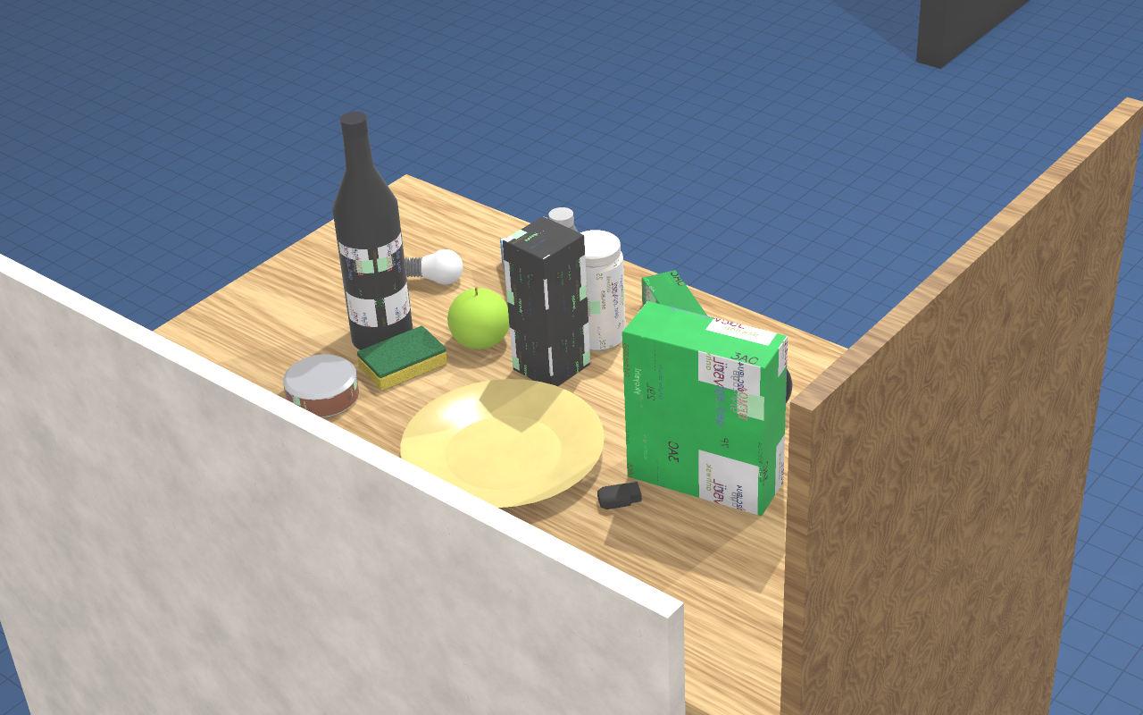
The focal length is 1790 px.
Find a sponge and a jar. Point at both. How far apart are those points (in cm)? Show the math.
Sponge: pixel (402, 357), depth ≈ 211.5 cm
Jar: pixel (604, 289), depth ≈ 209.2 cm
Difference in the image plane ≈ 25.2 cm
Depth difference = 211.5 - 209.2 = 2.3 cm
Distance = sqrt(difference in the image plane^2 + depth difference^2) = sqrt(25.2^2 + 2.3^2) = 25.3 cm
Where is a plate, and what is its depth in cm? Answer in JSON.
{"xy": [505, 440], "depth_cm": 201.4}
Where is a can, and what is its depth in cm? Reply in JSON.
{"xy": [321, 384], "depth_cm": 206.3}
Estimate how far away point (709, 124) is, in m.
3.85
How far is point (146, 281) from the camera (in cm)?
345.6
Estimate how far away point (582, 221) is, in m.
3.56
